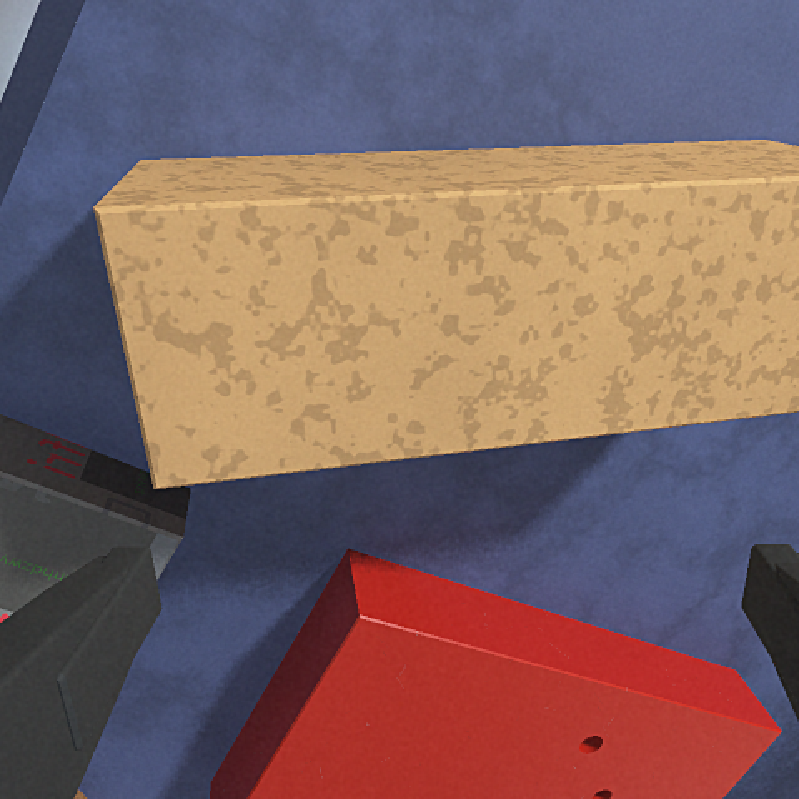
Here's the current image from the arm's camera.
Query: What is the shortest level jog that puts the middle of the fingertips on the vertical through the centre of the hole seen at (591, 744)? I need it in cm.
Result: 14.6 centimeters.
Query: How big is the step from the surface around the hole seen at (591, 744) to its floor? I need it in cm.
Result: 0.5 centimeters.
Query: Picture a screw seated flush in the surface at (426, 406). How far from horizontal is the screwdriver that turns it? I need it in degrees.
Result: 90°.
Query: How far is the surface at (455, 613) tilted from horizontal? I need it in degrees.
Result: 90°.
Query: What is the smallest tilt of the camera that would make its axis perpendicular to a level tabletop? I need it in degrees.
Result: 28°.
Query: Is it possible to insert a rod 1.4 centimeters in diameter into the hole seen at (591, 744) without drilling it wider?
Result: No.
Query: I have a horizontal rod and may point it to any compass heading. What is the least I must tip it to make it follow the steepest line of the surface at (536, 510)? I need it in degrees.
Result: 0°.
